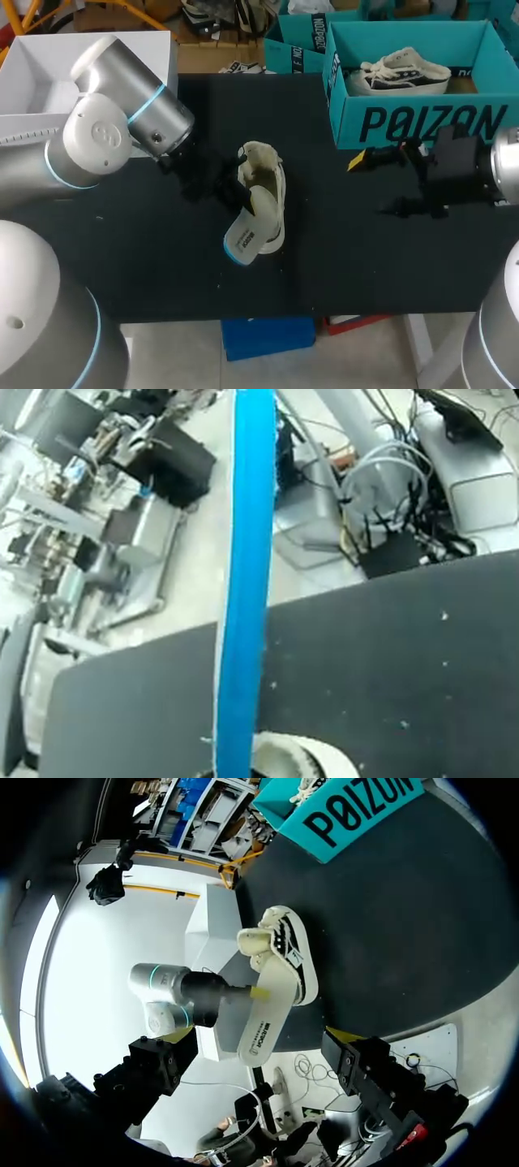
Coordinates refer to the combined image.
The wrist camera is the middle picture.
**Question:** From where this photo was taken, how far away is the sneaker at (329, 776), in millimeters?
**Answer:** Looks like 131 mm.

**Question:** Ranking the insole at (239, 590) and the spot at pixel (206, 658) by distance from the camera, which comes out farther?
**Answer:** Farther: the spot at pixel (206, 658)

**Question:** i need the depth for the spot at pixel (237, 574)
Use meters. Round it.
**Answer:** About 0.07 m.

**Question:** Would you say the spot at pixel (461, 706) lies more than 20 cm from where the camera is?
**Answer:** No.

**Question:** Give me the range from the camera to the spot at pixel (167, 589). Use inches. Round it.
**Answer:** I'd estimate 72 in.

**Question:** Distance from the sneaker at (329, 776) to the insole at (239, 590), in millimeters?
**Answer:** They're about 115 mm apart.

